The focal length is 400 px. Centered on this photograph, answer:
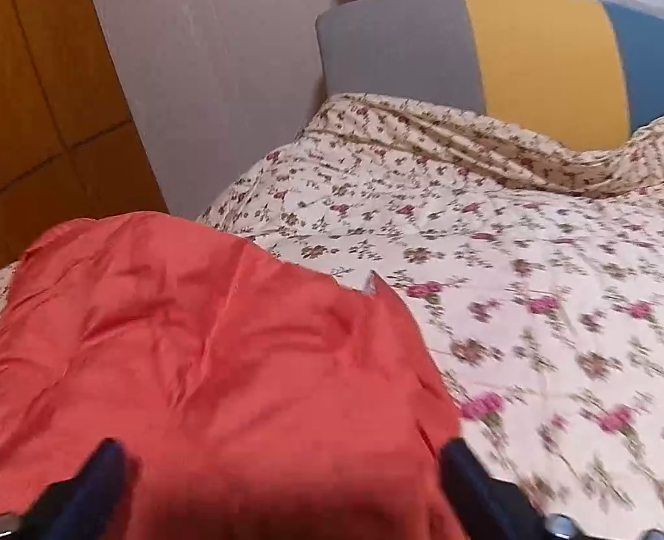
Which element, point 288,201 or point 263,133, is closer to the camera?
point 288,201

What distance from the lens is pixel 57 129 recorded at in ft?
3.729

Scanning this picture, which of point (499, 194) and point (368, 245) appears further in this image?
point (499, 194)

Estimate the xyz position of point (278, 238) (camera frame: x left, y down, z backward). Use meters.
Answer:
(0.058, -0.035, -0.435)

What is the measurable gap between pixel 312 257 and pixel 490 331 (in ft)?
0.575

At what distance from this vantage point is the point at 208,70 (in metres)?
1.315

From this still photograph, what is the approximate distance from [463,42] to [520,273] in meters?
0.749

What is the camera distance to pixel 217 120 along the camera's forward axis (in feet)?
4.692

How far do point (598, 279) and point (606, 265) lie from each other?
2.7 centimetres

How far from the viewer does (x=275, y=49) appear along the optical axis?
1.217m

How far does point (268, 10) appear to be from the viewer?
1.136 metres

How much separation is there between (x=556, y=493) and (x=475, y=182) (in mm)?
779

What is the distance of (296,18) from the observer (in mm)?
1135

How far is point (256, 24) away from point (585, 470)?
56.74 inches

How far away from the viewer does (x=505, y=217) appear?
50.0cm

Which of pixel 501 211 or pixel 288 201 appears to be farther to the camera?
pixel 288 201

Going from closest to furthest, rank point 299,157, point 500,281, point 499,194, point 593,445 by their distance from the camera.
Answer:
point 593,445 < point 500,281 < point 499,194 < point 299,157

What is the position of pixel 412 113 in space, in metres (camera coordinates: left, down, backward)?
(-0.189, -0.361, -0.856)

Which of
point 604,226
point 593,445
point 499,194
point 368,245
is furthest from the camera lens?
point 499,194

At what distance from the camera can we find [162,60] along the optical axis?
4.356 ft

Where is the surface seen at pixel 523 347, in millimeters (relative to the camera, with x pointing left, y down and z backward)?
(-129, 46, -241)

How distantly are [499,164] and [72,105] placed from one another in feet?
4.683

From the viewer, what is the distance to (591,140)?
2.469ft
